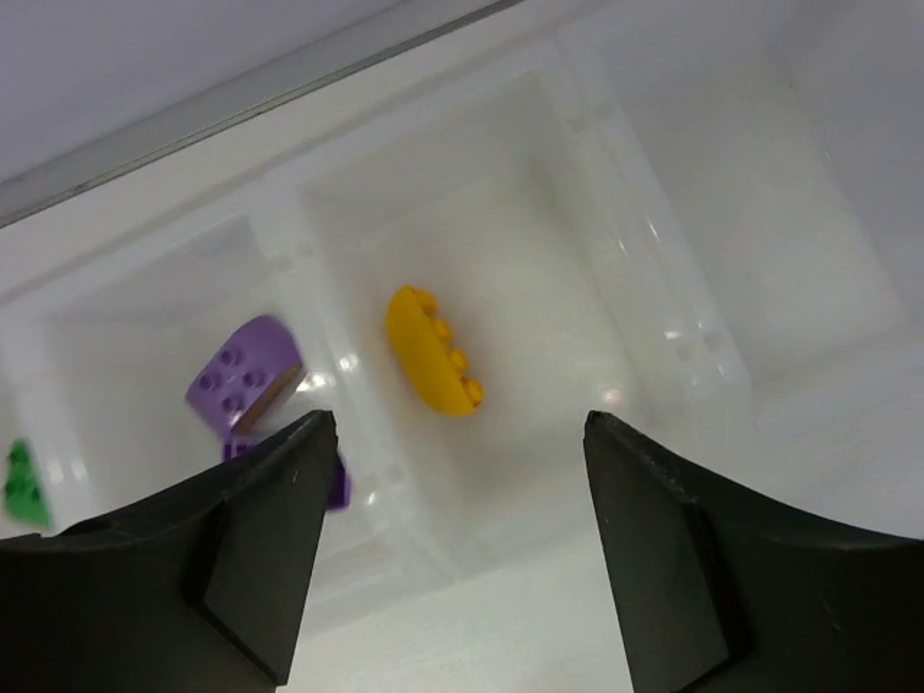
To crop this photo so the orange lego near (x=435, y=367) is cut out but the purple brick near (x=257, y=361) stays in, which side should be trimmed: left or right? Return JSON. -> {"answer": "right"}
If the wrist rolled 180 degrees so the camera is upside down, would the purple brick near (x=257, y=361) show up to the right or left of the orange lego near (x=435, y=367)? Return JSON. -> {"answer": "right"}
